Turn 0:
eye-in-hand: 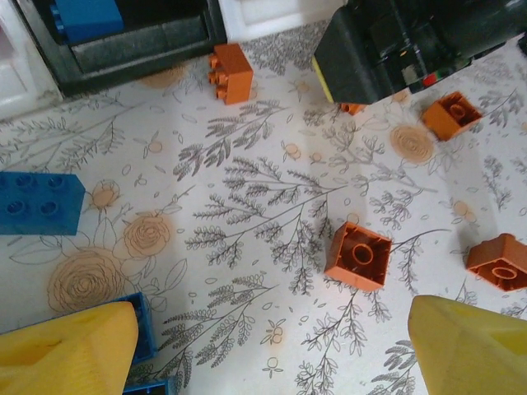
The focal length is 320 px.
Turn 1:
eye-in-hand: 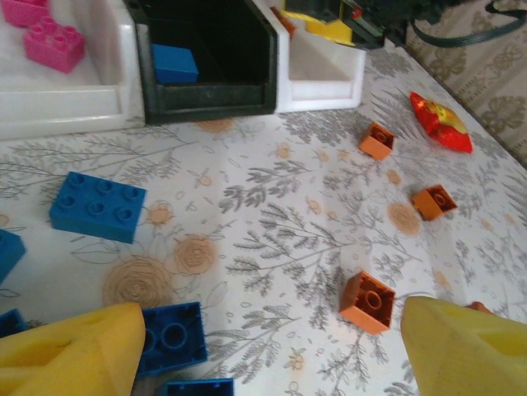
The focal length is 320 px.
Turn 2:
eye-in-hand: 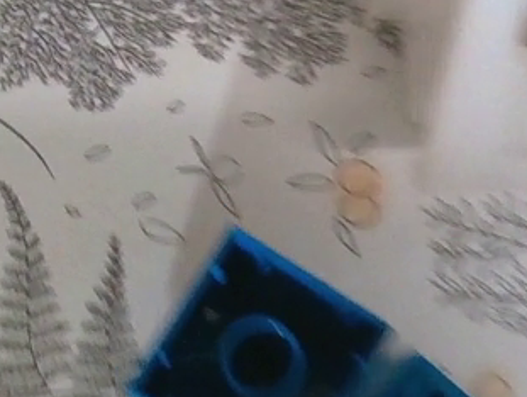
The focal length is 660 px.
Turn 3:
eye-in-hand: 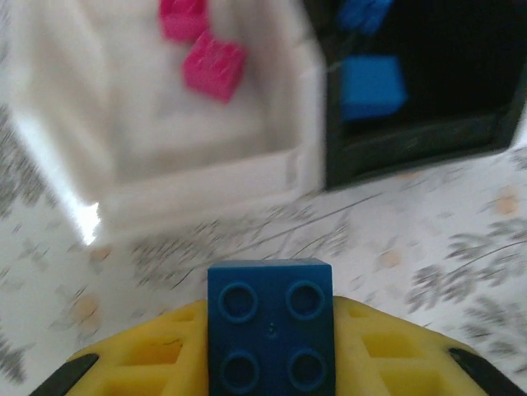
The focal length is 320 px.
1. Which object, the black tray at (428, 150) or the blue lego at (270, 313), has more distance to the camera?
the black tray
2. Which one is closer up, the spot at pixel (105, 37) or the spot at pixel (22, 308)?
the spot at pixel (22, 308)
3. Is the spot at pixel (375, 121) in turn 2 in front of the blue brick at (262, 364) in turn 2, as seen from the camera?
no
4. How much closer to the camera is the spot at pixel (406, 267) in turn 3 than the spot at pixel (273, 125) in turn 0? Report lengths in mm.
62 mm
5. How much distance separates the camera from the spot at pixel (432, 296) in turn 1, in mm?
about 287 mm
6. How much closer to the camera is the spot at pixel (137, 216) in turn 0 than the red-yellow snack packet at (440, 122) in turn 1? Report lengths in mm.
237 mm
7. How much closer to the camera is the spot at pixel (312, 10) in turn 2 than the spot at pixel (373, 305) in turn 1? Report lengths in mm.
63 mm
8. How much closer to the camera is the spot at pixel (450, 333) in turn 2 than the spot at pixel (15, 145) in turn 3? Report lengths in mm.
43 mm
